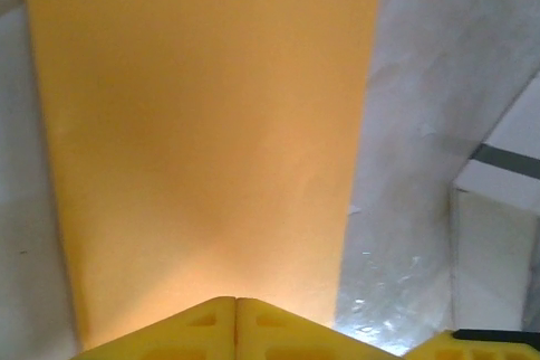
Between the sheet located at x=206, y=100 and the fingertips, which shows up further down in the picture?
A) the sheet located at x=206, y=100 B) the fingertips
B
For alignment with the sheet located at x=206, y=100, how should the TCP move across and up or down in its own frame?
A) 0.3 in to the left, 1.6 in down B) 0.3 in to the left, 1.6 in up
B
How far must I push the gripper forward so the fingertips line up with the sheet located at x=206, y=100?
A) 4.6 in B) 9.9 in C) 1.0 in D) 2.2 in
C
